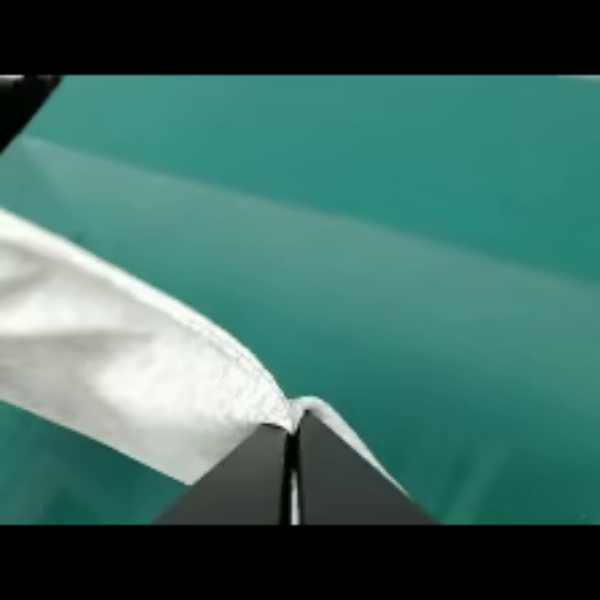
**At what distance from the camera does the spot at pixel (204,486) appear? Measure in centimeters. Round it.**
It's roughly 12 centimeters from the lens.

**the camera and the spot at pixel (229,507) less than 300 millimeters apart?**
yes

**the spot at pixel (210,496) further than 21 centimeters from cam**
no

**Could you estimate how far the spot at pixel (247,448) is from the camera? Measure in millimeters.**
About 136 millimeters.

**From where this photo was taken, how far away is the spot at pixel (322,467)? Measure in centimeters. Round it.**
Roughly 13 centimeters.

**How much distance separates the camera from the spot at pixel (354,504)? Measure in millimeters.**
About 109 millimeters from the camera.

